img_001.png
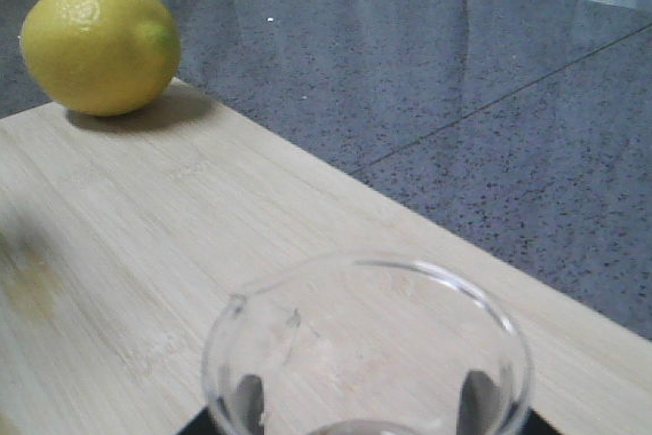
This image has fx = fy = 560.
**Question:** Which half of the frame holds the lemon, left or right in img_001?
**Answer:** left

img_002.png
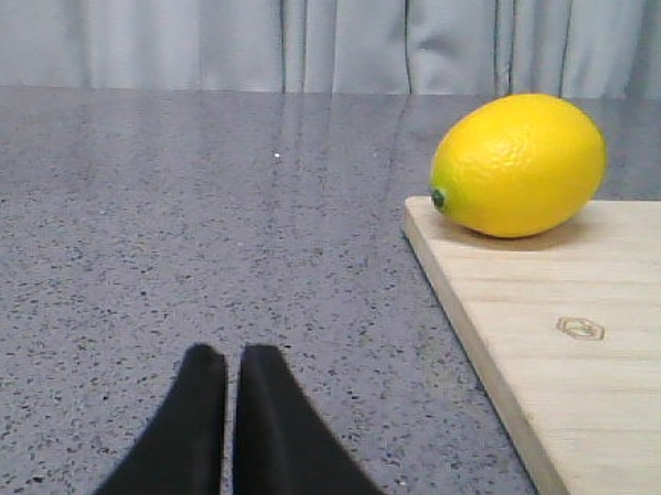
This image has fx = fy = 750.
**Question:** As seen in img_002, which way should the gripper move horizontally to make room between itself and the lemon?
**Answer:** left

